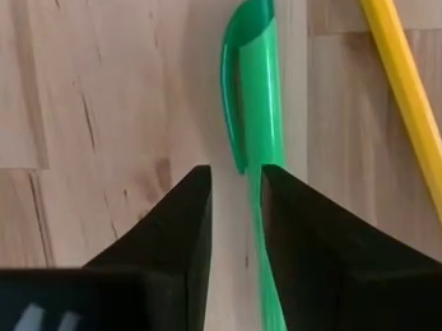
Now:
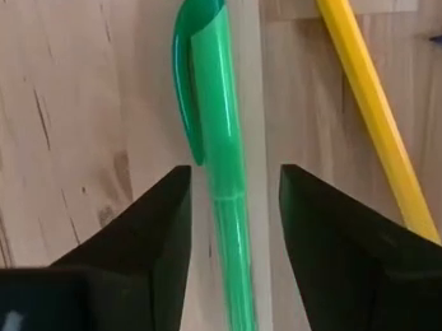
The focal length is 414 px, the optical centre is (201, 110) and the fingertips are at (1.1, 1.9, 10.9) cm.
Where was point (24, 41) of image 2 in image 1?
[75, 46]
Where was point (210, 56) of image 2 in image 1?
[257, 67]
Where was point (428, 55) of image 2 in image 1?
out of view
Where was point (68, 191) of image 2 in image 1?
[109, 193]
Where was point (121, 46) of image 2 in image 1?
[169, 54]
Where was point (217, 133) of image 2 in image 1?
[260, 143]
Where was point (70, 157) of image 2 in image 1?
[114, 160]
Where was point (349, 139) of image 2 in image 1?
[392, 153]
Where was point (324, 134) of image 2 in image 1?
[367, 147]
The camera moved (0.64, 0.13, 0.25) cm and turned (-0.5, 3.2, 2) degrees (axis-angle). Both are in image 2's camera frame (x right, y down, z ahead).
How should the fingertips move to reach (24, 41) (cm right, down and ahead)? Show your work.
Same point in image 1: (75, 46)
Lens distortion: small
Without the rotation = (75, 46) rotated by (0.5, -3.2, -2) degrees = (47, 46)
Disparity in x = 47 - 24 = 23 px
Pixels from centre = 47 - 201 = -154 px
Depth = (focal length × move right - pixels from centre × move ahead) / disparity = (414 × 0.64 - (-154) × 0.25) / 23 = (264.96 - (-38.5)) / 23 = 303.46 / 23 = 13.2 cm
Right of the camera = (x - centre x) × depth / focal length = (24 - 201) × 13.2 / 414 = -5.6 cm
Down from the camera = (y - centre y) × depth / focal length = (41 - 110) × 13.2 / 414 = -2.2 cm
Offset = (right, down, depth) - fingertips = (-5.6, -2.2, 13.2) - (1.1, 1.9, 10.9) = (-6.7, -4.1, 2.3) cm
If I closed now, would that point be between the fingertips? no
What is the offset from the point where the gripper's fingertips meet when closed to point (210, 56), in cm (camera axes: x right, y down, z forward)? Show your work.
Same point in image 1: (257, 67)
Lens distortion: small
Without the rotation = (257, 67) rotated by (0.5, -3.2, -2) degrees = (232, 62)
Disparity in x = 232 - 210 = 22 px
Pixels from centre = 232 - 201 = 31 px
Depth = (focal length × move right - pixels from centre × move ahead) / disparity = (414 × 0.64 - 31 × 0.25) / 22 = (264.96 - 7.75) / 22 = 257.21 / 22 = 11.7 cm
Right of the camera = (x - centre x) × depth / focal length = (210 - 201) × 11.7 / 414 = 0.3 cm
Down from the camera = (y - centre y) × depth / focal length = (56 - 110) × 11.7 / 414 = -1.5 cm
Offset = (right, down, depth) - fingertips = (0.3, -1.5, 11.7) - (1.1, 1.9, 10.9) = (-0.8, -3.4, 0.8) cm
If I closed now, would that point be between the fingertips? no
